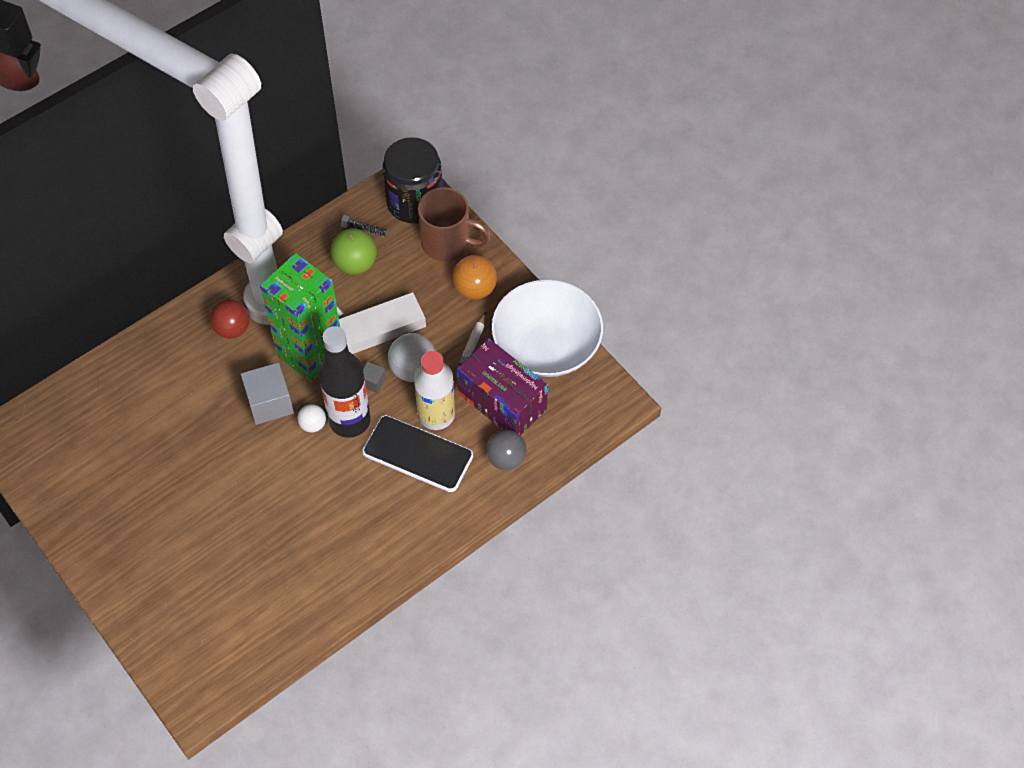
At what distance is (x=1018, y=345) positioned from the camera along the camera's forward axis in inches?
126.09

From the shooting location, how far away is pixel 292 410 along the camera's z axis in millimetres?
2238

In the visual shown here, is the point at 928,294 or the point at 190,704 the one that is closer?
the point at 190,704

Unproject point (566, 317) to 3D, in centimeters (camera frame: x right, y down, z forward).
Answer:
(8.0, -9.8, 231.5)

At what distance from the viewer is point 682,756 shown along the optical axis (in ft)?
9.146

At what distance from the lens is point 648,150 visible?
3441 millimetres

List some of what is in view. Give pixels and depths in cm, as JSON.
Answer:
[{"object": "jar", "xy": [410, 176], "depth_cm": 231.4}, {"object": "box", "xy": [300, 314], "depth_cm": 211.5}]

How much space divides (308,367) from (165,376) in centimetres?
21.8

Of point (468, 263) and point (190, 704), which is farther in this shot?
point (468, 263)

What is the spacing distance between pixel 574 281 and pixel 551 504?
1.684 ft

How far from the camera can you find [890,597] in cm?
293.5

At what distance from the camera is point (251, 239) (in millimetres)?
2143

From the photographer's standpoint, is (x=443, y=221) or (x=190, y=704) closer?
(x=190, y=704)

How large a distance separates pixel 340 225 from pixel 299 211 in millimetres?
497

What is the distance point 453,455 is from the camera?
220.7 cm

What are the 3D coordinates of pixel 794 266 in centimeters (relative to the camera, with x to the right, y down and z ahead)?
(59.3, -24.7, 329.4)

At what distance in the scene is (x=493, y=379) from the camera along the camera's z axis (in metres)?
2.189

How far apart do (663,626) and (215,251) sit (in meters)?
1.064
